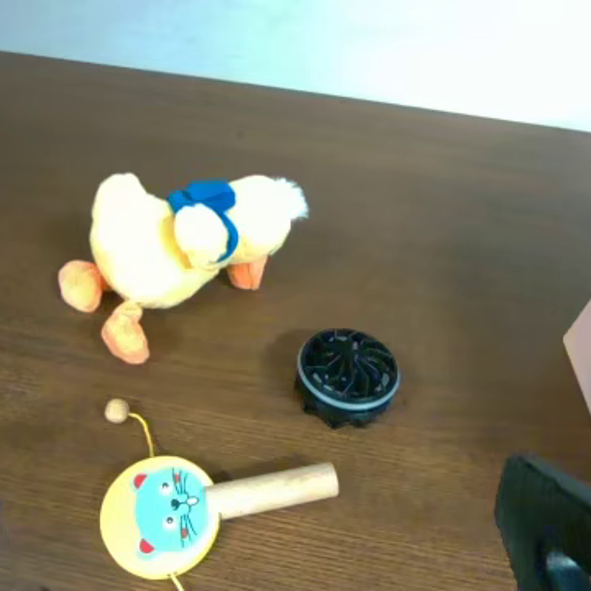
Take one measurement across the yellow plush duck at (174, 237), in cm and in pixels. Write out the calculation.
Real size ≈ 13.6 cm
Edge pixels: (71, 305), (267, 177)
Apparent size = √((267 − 71)² + (305 − 177)²) = 234 px
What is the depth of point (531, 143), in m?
0.53
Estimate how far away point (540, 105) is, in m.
0.55
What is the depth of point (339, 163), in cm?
47.2
